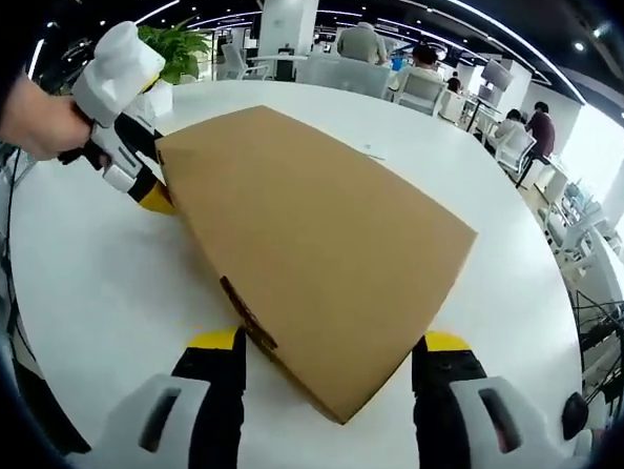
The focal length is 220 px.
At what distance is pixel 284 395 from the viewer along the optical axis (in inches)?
5.35

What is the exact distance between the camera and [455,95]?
369.1 centimetres

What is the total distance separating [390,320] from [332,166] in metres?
0.120

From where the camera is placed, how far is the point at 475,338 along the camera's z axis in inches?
6.76

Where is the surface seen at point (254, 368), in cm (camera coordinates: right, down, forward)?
(-4.6, 10.5, 14.8)

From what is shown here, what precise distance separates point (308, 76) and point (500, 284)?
1.245 m

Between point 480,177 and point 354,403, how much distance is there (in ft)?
1.922

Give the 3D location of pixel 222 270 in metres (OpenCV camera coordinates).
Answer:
(-0.044, 0.018, 0.101)

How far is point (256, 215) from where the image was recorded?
0.127 meters

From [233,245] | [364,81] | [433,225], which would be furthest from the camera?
[364,81]

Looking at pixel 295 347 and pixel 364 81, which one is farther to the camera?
pixel 364 81

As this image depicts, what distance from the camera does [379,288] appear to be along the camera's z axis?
0.331 ft

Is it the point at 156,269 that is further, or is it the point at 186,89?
the point at 186,89

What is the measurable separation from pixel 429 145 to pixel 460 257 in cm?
49.3

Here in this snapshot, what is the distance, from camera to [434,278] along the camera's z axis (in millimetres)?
106

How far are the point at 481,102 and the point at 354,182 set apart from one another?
363.7 centimetres

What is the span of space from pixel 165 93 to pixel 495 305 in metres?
0.925

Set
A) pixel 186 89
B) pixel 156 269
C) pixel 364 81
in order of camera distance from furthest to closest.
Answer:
1. pixel 364 81
2. pixel 186 89
3. pixel 156 269

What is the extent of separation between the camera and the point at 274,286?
0.098 metres

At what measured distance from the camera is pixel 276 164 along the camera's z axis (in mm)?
164

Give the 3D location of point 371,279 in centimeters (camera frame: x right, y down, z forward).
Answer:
(2.9, 2.2, 10.4)

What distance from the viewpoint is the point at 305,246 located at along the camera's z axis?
115 millimetres

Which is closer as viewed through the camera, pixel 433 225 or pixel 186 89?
pixel 433 225
